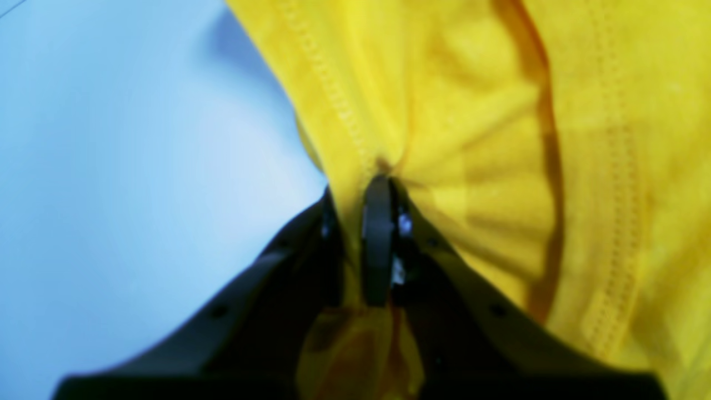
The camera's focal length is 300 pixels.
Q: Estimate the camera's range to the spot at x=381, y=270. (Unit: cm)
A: 9.0
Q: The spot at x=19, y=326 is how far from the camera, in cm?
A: 16.6
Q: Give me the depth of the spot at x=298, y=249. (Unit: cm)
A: 7.9
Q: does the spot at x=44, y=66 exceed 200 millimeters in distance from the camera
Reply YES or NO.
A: NO
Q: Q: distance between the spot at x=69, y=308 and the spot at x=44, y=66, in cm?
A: 11.7
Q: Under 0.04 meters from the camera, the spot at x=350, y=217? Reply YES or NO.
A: NO
